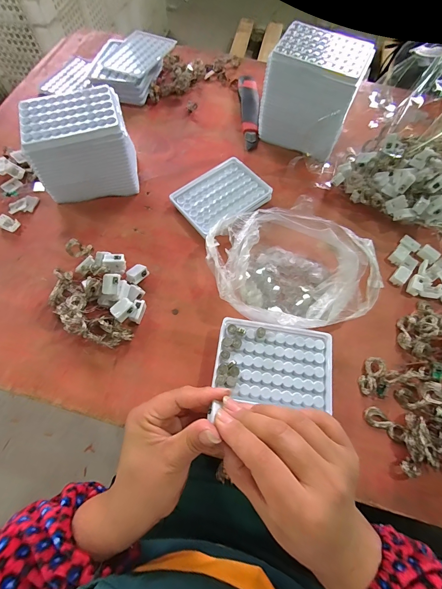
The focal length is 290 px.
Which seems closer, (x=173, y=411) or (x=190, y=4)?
(x=173, y=411)

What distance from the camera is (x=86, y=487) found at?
0.274m

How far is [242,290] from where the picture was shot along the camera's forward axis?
1.288ft

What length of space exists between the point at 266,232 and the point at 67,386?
0.327 meters

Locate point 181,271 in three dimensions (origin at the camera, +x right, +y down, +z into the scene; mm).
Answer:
(-55, -33, 414)

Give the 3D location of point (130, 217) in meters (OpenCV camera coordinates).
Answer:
(-0.138, -0.117, 0.447)

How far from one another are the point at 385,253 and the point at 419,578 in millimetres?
363

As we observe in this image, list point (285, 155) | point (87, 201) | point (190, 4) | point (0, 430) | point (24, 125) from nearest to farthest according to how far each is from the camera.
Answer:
point (24, 125) < point (87, 201) < point (285, 155) < point (0, 430) < point (190, 4)

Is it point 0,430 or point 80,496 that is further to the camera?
point 0,430

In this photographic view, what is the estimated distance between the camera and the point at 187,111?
1.759 ft

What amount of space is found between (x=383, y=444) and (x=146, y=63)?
2.287ft

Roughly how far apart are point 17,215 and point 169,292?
26.4 centimetres

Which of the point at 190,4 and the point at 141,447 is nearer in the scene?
the point at 141,447

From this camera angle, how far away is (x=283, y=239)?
43.1cm

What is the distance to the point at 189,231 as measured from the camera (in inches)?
17.28

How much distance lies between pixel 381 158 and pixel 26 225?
52.9 centimetres

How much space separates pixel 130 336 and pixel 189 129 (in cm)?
38.3

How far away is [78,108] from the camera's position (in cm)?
39.2

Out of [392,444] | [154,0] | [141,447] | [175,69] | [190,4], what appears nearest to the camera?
[141,447]

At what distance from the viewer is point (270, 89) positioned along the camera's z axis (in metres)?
0.439

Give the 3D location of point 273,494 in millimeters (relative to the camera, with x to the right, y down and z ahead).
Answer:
(33, 127, 186)

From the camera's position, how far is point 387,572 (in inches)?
8.08

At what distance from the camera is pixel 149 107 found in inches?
21.60
